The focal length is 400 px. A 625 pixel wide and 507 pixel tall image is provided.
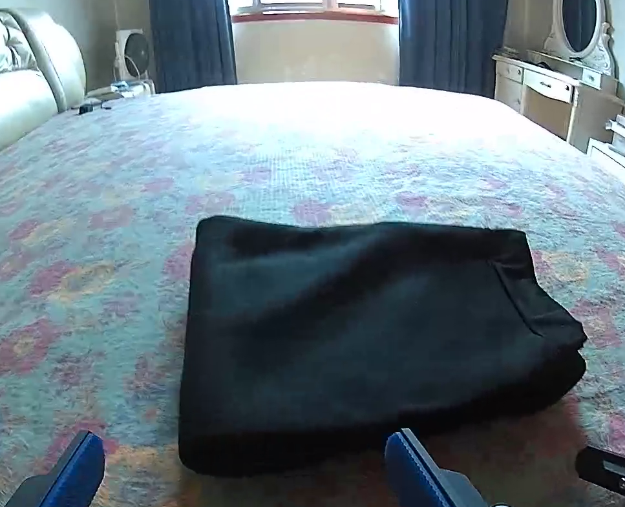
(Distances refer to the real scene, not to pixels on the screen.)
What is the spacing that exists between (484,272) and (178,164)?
57.3 centimetres

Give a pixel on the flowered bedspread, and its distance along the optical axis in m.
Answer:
[17,297], 0.351 m

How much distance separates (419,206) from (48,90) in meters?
1.533

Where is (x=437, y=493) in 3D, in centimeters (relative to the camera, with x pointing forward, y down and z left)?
(7.7, 5.3, -3.2)

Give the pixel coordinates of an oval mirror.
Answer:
(573, 31)

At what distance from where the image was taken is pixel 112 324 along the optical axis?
0.318 m

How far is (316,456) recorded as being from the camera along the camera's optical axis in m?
0.197

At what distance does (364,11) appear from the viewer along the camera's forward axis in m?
2.928

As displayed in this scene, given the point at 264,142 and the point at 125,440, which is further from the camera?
the point at 264,142

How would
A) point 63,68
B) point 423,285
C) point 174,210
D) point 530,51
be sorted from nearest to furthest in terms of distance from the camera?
1. point 423,285
2. point 174,210
3. point 63,68
4. point 530,51

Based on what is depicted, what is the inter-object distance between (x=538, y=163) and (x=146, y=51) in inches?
108.60

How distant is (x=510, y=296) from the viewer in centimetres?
29.9

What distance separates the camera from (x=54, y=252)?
0.433m

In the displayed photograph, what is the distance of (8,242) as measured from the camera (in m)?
0.466

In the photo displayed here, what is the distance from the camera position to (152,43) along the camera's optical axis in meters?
2.722

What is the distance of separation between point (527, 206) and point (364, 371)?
518mm

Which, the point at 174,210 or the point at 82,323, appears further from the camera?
the point at 174,210

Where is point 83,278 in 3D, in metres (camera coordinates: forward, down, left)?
(0.382, 0.020, 0.248)

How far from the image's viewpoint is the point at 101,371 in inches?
10.64
